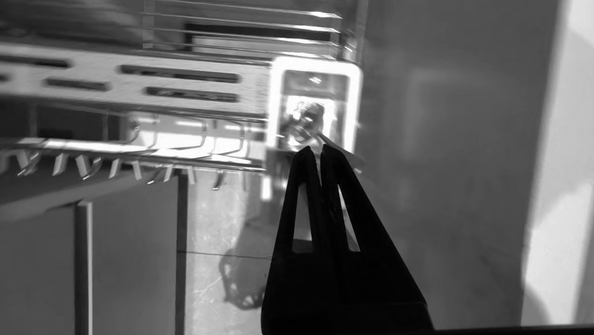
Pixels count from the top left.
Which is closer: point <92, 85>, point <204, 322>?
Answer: point <92, 85>
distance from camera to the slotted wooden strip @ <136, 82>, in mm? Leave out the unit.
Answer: 322
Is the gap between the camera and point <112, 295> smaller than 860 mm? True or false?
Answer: true
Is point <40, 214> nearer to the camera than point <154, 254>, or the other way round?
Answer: point <40, 214>
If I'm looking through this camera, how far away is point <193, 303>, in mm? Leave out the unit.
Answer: 894
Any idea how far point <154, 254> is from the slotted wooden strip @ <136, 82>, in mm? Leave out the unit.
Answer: 516
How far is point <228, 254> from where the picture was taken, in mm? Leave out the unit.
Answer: 878
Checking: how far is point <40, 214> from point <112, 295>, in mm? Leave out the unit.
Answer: 225
